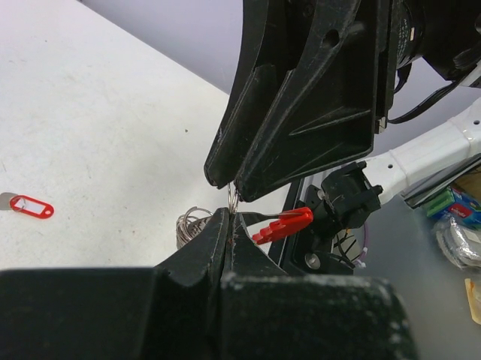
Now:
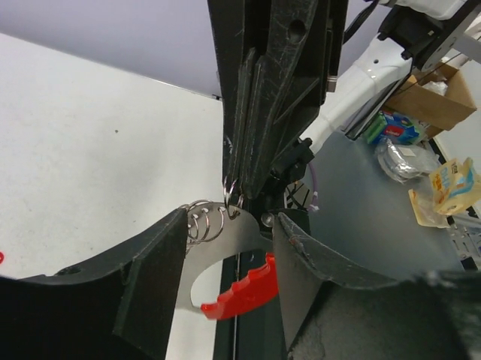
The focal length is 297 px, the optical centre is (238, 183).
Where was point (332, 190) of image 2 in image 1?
[382, 252]
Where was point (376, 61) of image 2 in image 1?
[476, 122]
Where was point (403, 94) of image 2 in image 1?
[477, 176]
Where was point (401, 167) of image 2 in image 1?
[463, 251]
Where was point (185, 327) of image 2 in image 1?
hidden
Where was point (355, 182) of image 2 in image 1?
[407, 251]
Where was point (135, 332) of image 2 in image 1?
on the gripper
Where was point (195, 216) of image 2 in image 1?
moved
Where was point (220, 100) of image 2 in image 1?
hidden
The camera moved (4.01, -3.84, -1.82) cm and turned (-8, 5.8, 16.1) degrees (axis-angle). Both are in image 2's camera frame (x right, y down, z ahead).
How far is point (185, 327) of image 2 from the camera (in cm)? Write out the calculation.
Match in image 1: hidden, so can't triangulate
Depth ≈ 39.3 cm
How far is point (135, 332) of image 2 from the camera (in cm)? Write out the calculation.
Match in image 1: it moves with the camera, so can't triangulate
Depth ≈ 7.8 cm
